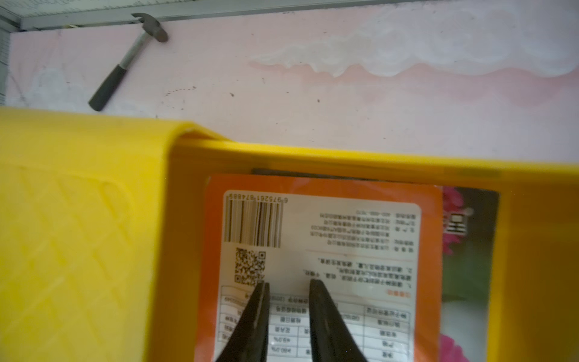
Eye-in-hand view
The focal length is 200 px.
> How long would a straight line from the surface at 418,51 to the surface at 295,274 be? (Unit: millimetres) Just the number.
271
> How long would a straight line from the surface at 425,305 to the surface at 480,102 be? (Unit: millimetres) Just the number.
236
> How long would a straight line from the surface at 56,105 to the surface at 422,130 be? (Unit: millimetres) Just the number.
575
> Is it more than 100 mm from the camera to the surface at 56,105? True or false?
true
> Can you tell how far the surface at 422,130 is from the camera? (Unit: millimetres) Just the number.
231
